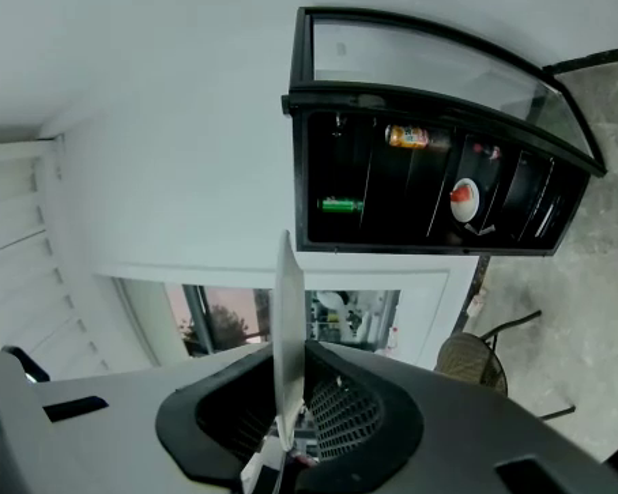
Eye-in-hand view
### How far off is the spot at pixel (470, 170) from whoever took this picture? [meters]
0.61

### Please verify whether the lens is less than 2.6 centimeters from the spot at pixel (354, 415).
No

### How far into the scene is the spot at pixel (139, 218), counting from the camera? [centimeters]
85

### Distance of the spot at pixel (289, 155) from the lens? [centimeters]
74

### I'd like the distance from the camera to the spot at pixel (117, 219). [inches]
34

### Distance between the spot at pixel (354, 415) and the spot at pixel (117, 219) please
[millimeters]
1341

